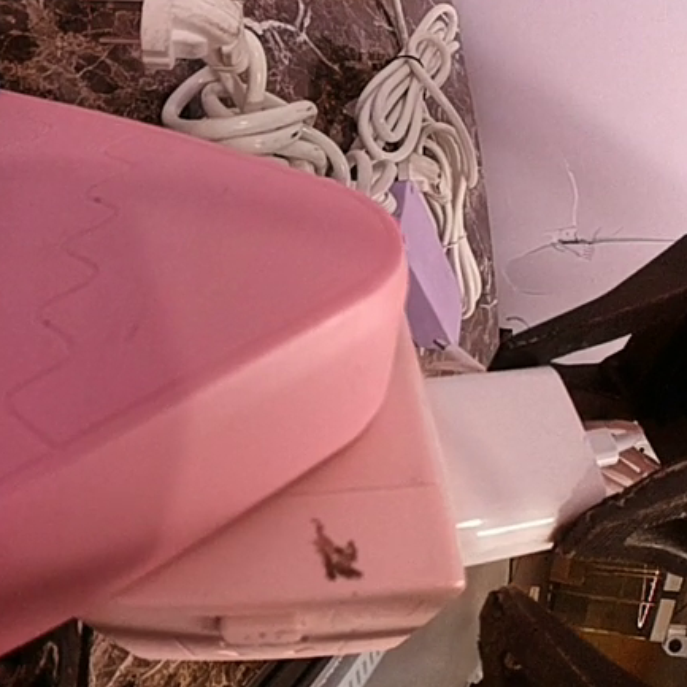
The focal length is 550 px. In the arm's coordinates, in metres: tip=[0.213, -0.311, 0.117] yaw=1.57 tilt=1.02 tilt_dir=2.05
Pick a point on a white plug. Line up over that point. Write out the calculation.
White plug: pixel (189, 21)
Going straight down, the gripper lands at: (12, 510)
Offset right in the image ≈ 0.021 m
Offset up in the image ≈ 0.141 m
Image right, in the arm's axes = (cos(yaw), sin(yaw)) = (cos(1.57), sin(1.57)) = (0.001, 1.000)
Image up, in the arm's axes = (-sin(yaw), cos(yaw)) = (-1.000, 0.001)
Move = offset right × image right + offset up × image up = 0.021 × (0.001, 1.000) + 0.141 × (-1.000, 0.001) = (-0.141, 0.021) m
Goal = tip + move = (0.213, -0.311) + (-0.141, 0.021) = (0.072, -0.290) m
Length of the move = √((-0.141)² + 0.021²) = 0.143 m
Lined up before the move (within 0.02 m)? 0.143 ≥ 0.02, so no
